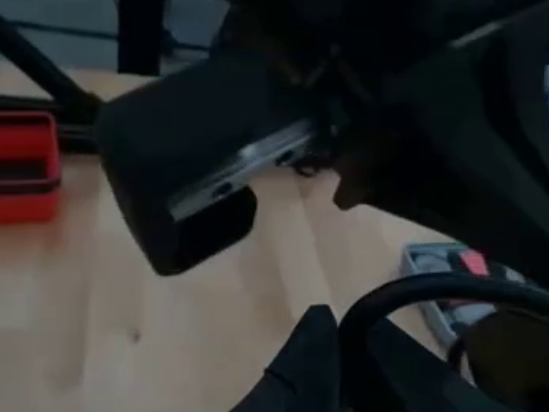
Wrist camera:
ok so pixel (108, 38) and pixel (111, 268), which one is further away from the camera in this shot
My answer is pixel (108, 38).

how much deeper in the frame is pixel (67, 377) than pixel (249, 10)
Looks like 20.6cm.

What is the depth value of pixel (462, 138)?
Somewhere near 13.3cm.

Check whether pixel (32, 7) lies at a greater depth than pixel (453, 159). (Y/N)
Y.

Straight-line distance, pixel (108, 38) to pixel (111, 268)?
I get 241.5cm.

